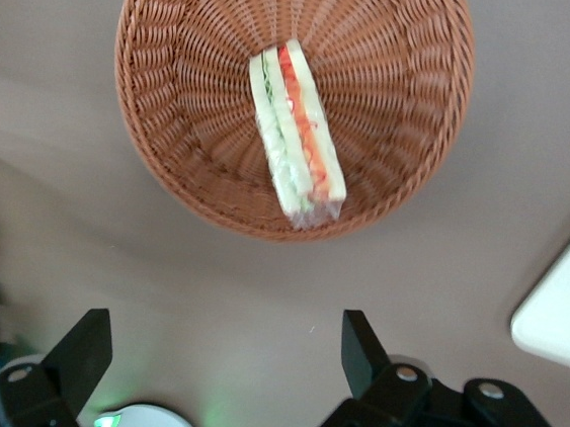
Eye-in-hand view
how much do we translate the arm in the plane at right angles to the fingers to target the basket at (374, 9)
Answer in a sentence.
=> Along its own axes, the gripper should go toward the basket by 11.0 centimetres right and 17.4 centimetres up.
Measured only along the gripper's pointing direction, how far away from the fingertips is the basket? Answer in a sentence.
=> Along where the gripper points, the separation between its tips and the basket is 19.6 centimetres.
